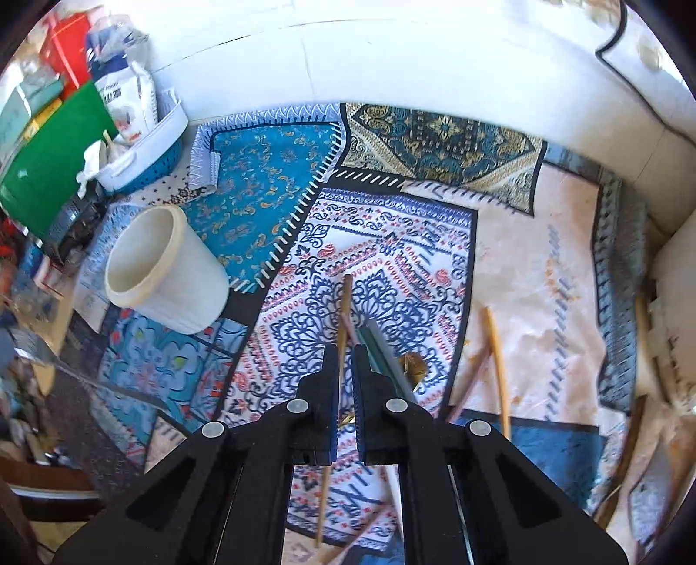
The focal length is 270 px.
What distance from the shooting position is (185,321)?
0.669ft

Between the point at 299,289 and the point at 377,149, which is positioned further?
the point at 377,149

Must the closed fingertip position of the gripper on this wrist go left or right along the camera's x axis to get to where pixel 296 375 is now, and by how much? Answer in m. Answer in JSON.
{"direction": "left", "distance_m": 0.036}

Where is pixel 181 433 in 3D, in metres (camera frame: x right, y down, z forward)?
(-0.144, 0.133, 0.187)

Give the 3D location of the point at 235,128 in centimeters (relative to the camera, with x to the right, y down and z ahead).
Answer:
(-15.8, -24.1, 33.5)

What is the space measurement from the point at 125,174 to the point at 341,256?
327mm

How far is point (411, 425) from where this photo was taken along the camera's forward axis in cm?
7.0

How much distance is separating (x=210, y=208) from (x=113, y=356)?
224 mm

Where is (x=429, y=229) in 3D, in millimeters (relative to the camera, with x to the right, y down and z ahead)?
(86, -55, 244)

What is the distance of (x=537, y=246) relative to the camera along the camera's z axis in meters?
0.222

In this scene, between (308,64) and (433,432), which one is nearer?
(433,432)

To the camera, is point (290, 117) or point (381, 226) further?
point (290, 117)

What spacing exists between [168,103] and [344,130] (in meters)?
0.281

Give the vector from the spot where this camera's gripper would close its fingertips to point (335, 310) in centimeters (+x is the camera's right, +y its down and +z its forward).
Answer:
(-0.5, -1.7, 9.4)

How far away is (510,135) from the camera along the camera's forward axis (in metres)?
0.217

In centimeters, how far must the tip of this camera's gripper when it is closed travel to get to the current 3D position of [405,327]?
9.3

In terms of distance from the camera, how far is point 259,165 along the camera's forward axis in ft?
1.061

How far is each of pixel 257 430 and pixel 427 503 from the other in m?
0.052

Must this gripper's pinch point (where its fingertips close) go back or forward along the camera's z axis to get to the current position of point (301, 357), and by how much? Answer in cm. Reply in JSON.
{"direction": "forward", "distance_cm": 8.0}

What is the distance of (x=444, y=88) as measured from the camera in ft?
0.703

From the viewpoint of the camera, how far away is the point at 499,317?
0.650ft

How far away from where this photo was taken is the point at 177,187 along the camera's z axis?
1.063 ft

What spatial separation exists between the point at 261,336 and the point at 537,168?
348mm

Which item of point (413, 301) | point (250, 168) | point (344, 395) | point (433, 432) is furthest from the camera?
point (250, 168)

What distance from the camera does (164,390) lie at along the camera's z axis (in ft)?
0.677

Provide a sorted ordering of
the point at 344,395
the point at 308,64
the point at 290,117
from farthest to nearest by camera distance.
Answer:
1. the point at 290,117
2. the point at 308,64
3. the point at 344,395

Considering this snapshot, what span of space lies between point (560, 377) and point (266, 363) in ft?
0.842
